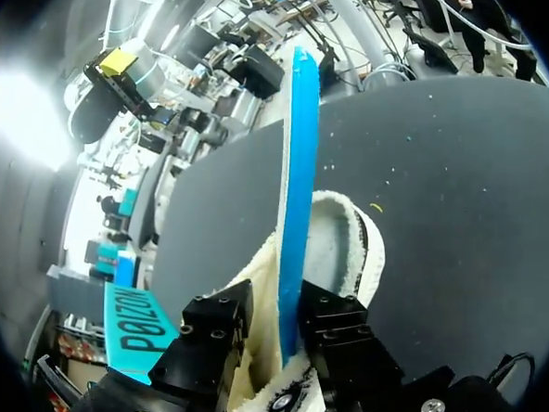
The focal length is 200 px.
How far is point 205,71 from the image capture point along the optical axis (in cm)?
175.2

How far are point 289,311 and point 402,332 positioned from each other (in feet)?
0.315

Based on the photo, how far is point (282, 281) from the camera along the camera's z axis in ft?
0.264

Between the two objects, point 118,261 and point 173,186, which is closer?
point 173,186

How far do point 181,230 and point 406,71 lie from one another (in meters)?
1.105

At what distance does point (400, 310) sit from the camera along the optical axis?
106mm

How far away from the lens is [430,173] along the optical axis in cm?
12.1

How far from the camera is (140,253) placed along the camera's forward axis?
102.8 centimetres

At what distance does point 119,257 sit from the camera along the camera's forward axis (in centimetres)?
101.5

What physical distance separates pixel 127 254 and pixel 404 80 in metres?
2.005

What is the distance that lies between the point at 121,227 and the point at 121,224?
0.172m

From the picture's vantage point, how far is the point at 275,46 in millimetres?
2639

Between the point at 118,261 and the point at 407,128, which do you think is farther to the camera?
the point at 118,261

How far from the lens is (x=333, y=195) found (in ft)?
0.415

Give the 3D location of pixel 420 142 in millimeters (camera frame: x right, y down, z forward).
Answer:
(130, -58, 133)

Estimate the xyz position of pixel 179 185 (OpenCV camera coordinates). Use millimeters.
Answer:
(-300, -68, 568)

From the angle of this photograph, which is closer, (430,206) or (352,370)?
(352,370)
